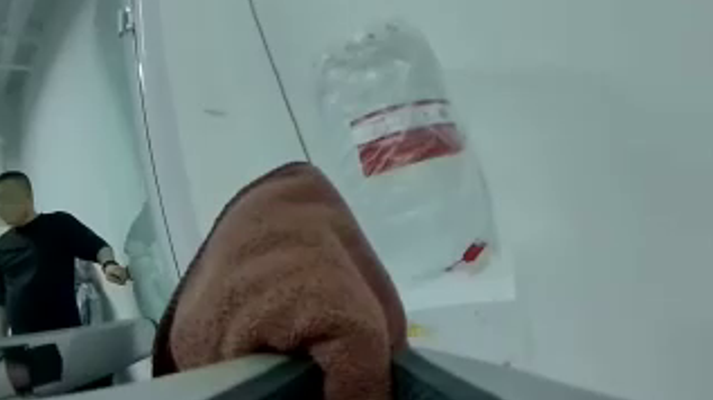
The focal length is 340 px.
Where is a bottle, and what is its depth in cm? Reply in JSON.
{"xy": [405, 169], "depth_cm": 52.0}
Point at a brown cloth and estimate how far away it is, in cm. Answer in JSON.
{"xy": [284, 277], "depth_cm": 10.1}
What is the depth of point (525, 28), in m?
0.63
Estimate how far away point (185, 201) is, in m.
0.83
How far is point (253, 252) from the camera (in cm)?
10.9
